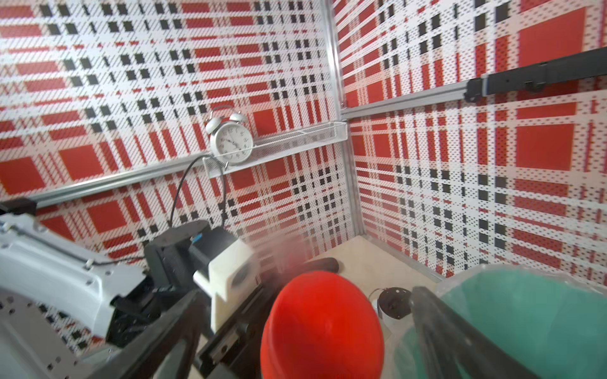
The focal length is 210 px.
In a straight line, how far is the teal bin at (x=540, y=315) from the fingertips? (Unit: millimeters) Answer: 296 mm
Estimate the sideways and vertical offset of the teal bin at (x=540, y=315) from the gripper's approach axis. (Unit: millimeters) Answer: 251 mm right / 130 mm down
